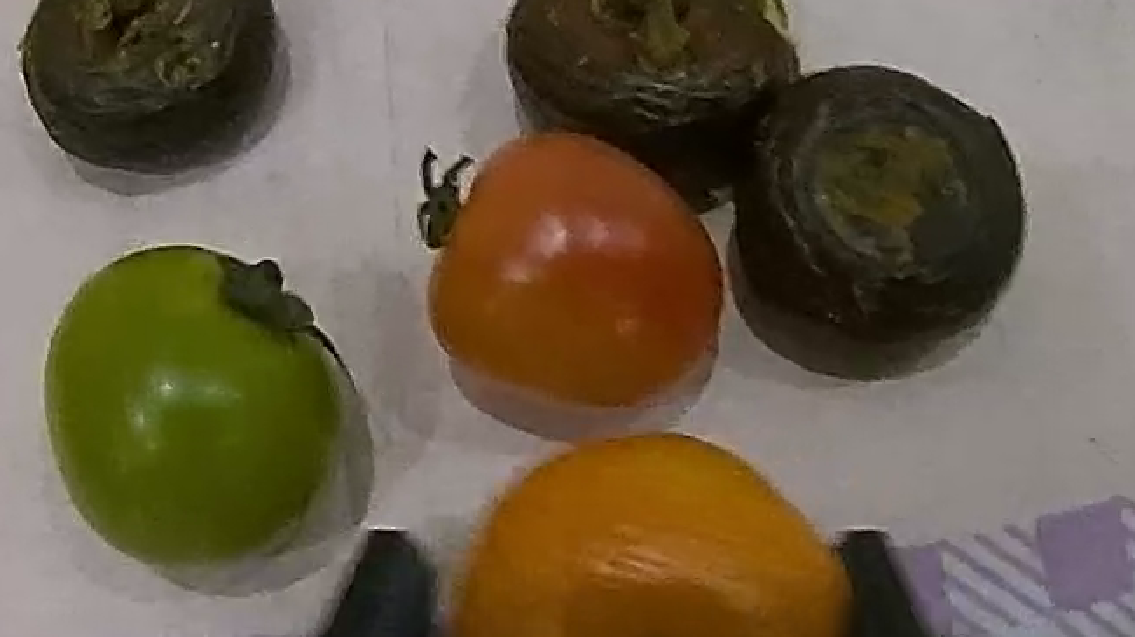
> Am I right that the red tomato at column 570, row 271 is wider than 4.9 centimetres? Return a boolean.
false
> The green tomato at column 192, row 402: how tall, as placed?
3.3 centimetres
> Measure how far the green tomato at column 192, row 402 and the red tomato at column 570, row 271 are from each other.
4.3 centimetres
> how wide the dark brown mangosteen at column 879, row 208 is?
3.5 centimetres
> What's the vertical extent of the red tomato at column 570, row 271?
2.7 centimetres
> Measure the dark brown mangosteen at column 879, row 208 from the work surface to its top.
2.1 centimetres
